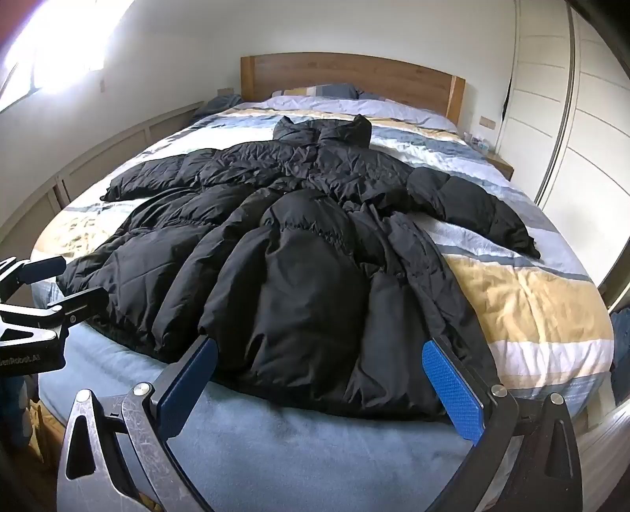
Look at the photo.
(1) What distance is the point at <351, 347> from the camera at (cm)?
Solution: 21.3 cm or so.
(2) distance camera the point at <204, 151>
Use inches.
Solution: Depth: 24.7 in.
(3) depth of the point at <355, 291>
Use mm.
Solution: That's 253 mm.
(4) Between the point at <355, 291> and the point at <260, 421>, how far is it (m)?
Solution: About 0.170 m, straight-line.
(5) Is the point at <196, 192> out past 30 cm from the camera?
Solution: yes
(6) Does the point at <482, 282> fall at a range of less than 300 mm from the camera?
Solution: no
